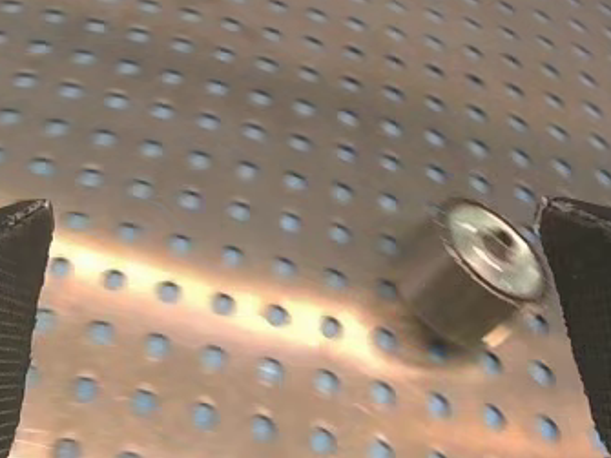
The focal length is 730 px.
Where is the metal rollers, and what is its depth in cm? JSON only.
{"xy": [466, 270], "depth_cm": 20.8}
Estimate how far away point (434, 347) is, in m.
0.222
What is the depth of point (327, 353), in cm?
21.5
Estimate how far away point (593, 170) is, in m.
0.276
